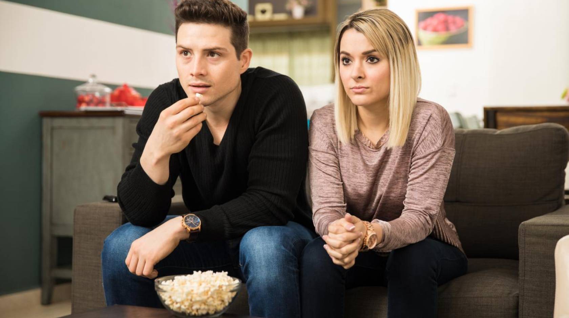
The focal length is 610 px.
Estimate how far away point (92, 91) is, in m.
3.047
